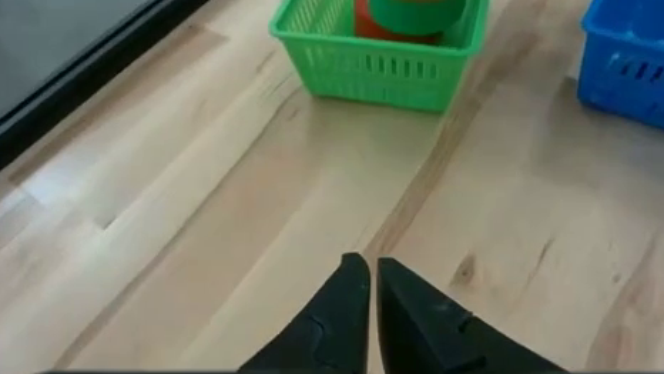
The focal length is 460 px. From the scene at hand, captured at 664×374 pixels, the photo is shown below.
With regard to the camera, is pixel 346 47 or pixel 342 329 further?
pixel 346 47

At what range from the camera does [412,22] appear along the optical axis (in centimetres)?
27.5

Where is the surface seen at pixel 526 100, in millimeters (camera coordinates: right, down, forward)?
(117, -52, 279)

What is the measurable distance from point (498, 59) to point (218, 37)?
0.199 m

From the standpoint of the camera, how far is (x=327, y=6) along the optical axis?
1.002 ft

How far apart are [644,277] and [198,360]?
0.683ft

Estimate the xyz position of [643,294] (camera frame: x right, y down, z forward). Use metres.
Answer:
(0.141, 0.049, 0.206)

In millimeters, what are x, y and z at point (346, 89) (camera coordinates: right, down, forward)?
(9, -59, 279)

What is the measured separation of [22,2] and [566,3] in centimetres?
235.7

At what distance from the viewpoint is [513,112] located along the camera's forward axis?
27.5 cm

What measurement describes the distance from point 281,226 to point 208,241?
0.039 meters

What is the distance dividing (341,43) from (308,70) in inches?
1.35

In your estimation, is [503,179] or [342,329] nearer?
[342,329]

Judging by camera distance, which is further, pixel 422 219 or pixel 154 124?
pixel 154 124

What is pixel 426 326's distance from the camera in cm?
7.1

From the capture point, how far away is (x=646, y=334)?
0.196 metres

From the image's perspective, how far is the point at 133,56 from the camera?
13.21 inches

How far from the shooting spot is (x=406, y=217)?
0.241m

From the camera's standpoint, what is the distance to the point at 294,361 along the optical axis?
0.061 meters

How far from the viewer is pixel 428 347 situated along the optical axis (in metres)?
0.065

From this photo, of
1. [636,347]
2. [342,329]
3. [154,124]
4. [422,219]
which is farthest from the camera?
[154,124]

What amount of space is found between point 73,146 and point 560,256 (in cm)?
29.2

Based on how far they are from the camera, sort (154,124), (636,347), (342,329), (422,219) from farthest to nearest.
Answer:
(154,124) → (422,219) → (636,347) → (342,329)
